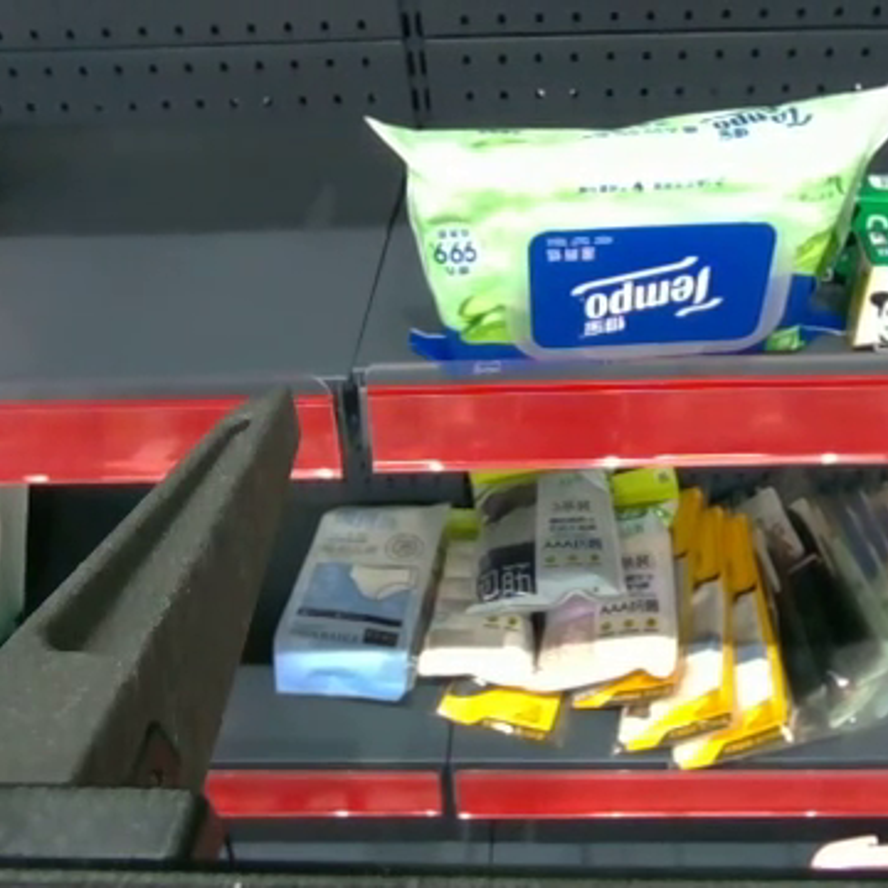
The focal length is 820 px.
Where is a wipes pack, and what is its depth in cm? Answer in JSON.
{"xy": [620, 242], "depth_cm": 29.7}
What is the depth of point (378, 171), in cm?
52.7
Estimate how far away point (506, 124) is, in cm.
59.1
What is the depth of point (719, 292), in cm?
31.5
